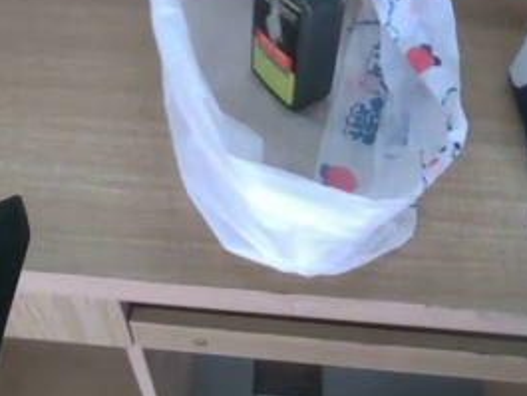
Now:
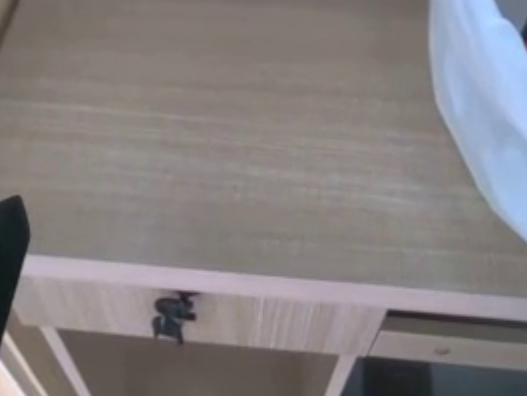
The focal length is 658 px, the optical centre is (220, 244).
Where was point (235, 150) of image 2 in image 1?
out of view
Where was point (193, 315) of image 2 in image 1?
out of view
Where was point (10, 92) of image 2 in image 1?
out of view
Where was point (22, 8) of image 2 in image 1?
out of view
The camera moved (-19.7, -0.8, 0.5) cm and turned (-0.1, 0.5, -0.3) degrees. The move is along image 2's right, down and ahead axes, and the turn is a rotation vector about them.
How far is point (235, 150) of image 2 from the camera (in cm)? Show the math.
In image 1: out of view, so can't triangulate
Estimated depth: about 46.7 cm
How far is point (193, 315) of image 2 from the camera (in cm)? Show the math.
In image 1: out of view, so can't triangulate
Estimated depth: about 46.9 cm
